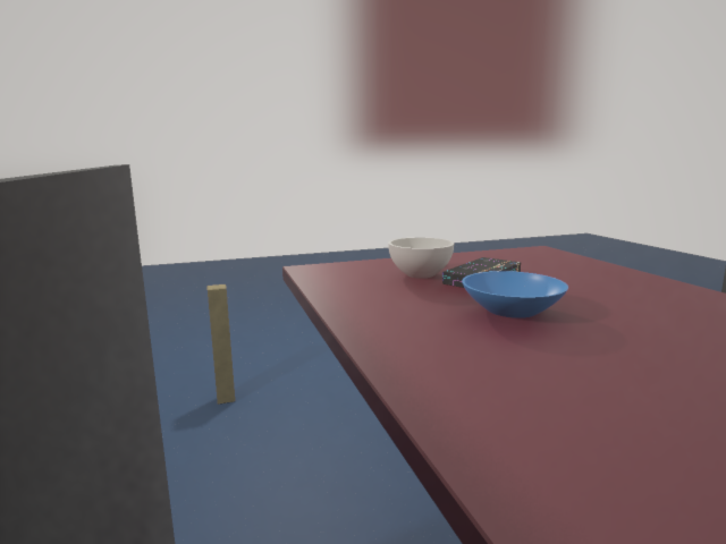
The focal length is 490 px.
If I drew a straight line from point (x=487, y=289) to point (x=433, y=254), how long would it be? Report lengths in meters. About 0.138 m.
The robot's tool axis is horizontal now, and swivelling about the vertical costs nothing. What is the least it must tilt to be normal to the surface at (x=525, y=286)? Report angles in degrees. About 42°.
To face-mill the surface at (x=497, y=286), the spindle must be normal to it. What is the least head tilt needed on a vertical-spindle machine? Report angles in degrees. About 46°.
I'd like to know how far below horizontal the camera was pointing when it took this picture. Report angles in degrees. About 14°.
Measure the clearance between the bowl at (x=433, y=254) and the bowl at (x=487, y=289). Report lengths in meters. About 0.113 m.
